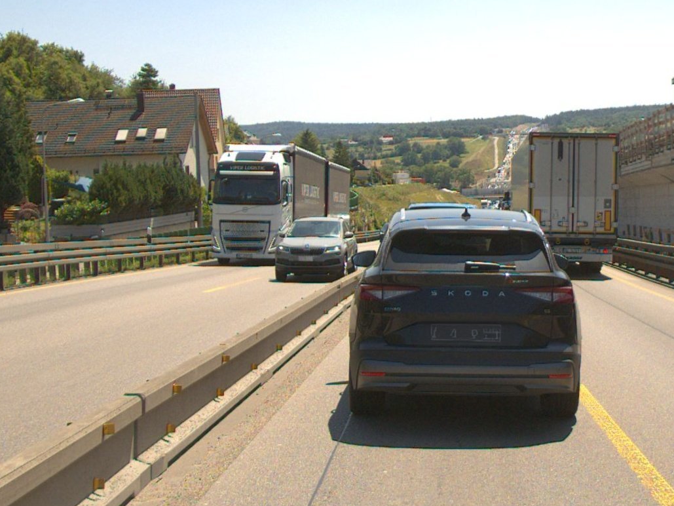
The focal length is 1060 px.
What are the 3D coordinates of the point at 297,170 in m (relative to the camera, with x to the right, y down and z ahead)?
(-1.45, -2.88, 39.11)

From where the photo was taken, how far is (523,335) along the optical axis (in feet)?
24.1

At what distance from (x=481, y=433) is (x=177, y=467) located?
87.0 inches

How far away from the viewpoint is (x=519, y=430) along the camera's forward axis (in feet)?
25.5

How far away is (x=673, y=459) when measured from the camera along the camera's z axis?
22.1 ft

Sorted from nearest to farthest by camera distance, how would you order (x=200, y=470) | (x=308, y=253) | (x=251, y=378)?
(x=200, y=470)
(x=251, y=378)
(x=308, y=253)

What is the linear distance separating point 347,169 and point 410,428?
1814 inches

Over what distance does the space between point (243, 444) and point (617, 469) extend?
2.58m

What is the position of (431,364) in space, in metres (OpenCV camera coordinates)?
(0.66, 0.74, 7.34)

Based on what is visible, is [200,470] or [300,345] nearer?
[200,470]

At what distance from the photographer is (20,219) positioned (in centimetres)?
6969

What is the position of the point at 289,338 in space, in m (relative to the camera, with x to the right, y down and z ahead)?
(-0.54, 0.94, 12.40)

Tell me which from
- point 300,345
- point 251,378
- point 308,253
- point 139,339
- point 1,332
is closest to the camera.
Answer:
point 251,378

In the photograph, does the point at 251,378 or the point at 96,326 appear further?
the point at 96,326

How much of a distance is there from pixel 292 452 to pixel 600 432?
7.44 ft

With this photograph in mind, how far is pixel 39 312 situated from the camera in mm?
18088

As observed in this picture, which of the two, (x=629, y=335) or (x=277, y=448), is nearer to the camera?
(x=277, y=448)

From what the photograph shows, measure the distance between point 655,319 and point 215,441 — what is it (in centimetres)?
1093

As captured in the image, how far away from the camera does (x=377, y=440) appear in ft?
24.5

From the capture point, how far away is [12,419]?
8634mm

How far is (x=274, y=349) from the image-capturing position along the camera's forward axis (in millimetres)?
11215

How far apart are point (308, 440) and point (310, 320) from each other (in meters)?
6.72

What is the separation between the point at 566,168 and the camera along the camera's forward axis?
2964 centimetres
